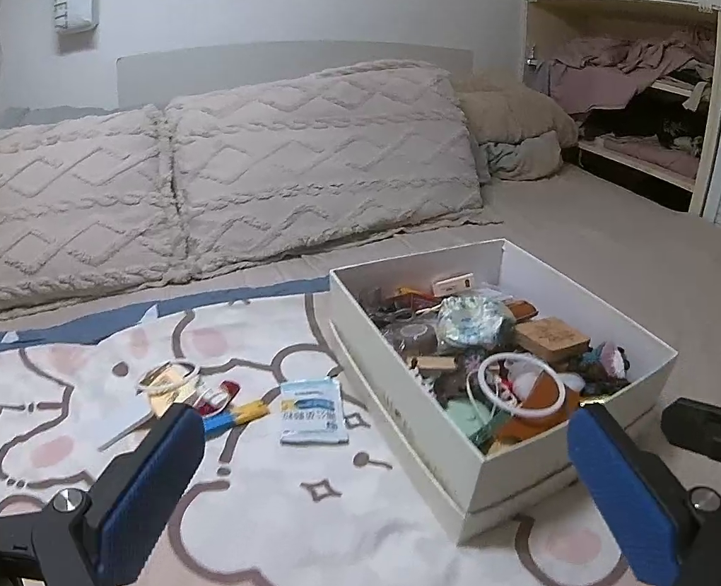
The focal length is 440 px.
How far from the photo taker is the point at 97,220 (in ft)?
2.229

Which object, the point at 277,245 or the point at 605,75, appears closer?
the point at 277,245

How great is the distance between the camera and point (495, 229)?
91.2cm

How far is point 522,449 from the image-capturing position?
277 millimetres

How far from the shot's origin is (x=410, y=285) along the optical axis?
22.11 inches

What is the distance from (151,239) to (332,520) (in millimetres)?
604

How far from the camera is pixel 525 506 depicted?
0.331 meters

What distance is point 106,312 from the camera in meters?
0.582

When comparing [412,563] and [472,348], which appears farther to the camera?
[472,348]

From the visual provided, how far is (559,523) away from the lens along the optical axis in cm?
31.8

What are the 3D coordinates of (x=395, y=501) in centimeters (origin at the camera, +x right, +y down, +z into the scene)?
(2.9, 18.6, 35.6)

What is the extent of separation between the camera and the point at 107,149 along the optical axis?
70.6 centimetres

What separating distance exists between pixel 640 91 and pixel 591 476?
132.5 cm

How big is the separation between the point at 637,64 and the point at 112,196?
1439 mm

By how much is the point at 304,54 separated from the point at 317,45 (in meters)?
0.051

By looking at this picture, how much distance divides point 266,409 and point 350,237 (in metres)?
0.470

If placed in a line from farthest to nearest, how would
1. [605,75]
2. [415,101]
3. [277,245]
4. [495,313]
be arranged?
[605,75]
[415,101]
[277,245]
[495,313]

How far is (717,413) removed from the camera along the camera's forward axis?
4.20 inches

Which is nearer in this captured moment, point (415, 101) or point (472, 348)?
point (472, 348)

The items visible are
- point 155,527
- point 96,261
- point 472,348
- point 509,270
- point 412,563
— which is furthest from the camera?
point 96,261

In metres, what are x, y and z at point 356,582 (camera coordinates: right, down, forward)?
(-0.006, 0.226, 0.285)

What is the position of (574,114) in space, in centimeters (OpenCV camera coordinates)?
(72.0, -60.7, 125.6)

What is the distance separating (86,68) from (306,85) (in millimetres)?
695
